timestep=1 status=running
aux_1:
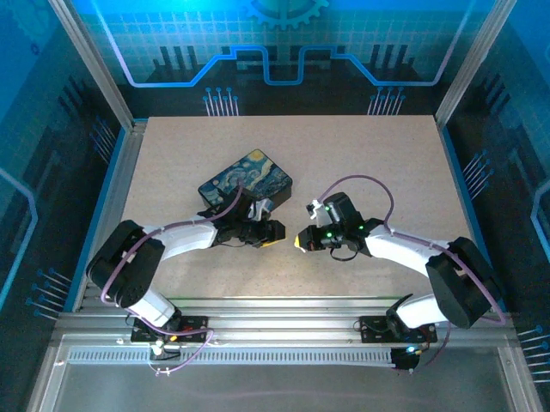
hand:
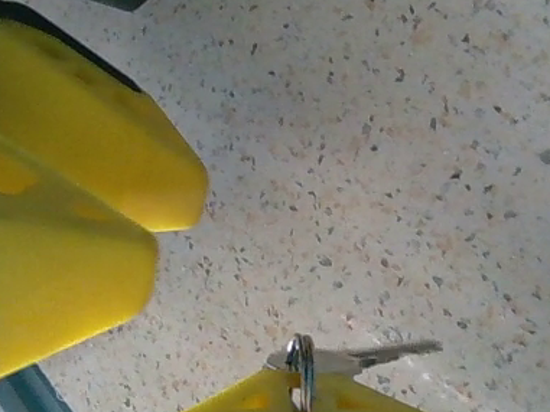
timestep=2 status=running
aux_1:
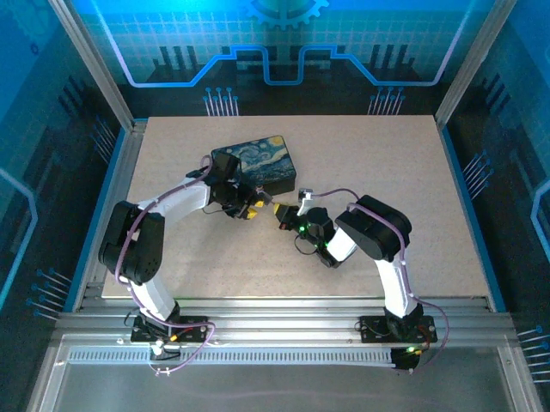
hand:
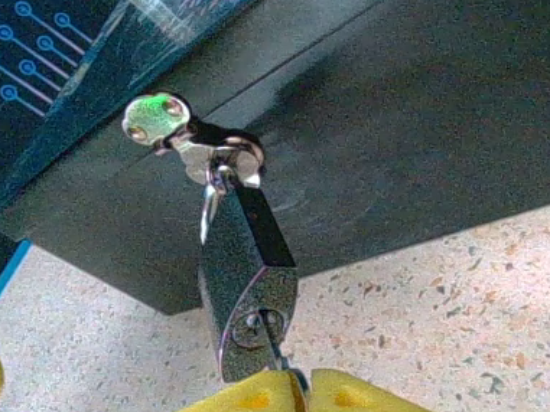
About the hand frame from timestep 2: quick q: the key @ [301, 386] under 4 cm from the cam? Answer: no
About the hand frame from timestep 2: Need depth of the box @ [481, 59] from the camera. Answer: about 10.6 cm
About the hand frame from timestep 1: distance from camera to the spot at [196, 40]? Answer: about 21.3 cm
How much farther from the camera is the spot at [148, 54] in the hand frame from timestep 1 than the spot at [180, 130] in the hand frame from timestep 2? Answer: 10.2 cm
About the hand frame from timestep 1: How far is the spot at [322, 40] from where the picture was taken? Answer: about 17.4 cm
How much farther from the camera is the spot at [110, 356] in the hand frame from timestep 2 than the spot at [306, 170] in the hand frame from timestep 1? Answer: 9.5 cm
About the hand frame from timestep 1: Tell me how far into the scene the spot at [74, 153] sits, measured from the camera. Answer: about 13.3 cm
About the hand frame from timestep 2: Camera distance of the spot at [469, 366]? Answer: about 12.7 cm
